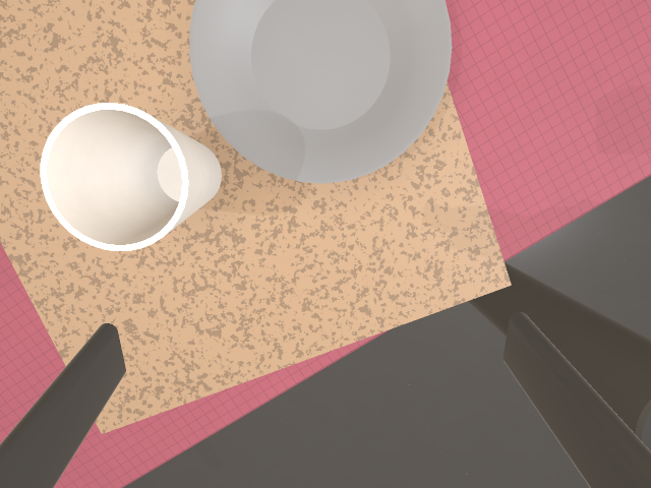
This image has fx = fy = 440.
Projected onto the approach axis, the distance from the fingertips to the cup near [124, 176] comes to 17.8 cm.
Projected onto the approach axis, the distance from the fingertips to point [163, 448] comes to 18.5 cm.
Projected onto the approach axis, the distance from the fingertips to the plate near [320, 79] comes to 22.9 cm.
